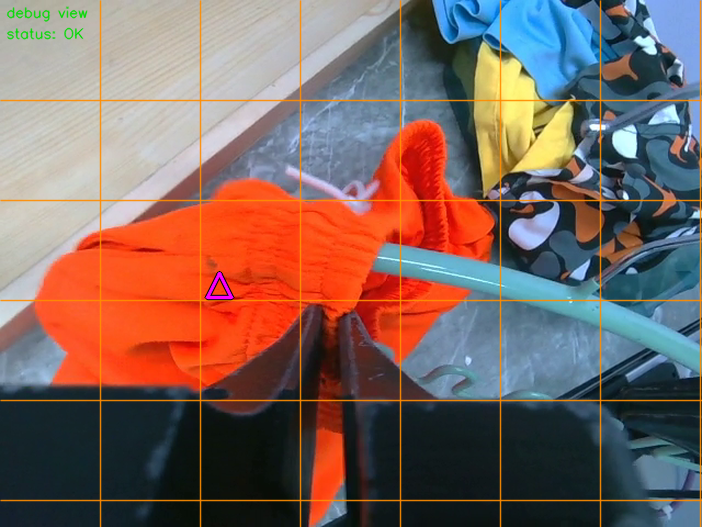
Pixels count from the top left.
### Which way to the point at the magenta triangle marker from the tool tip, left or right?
left

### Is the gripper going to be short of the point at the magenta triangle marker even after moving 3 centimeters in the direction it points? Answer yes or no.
no

